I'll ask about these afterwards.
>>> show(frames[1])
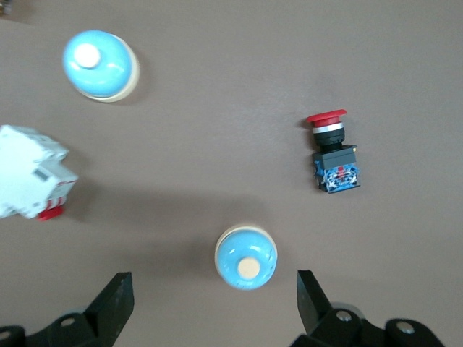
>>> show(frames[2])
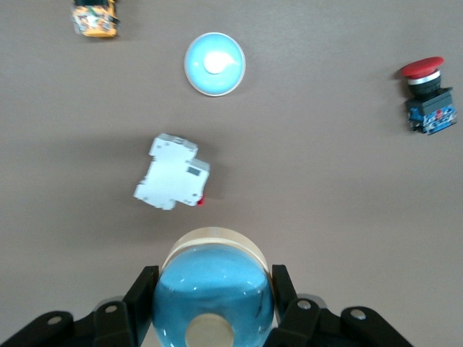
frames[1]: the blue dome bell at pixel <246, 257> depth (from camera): 265 mm
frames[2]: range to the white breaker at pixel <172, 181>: 307 mm
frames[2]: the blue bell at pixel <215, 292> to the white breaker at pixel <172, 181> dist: 203 mm
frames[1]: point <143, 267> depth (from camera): 297 mm
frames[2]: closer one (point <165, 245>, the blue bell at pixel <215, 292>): The blue bell at pixel <215, 292>
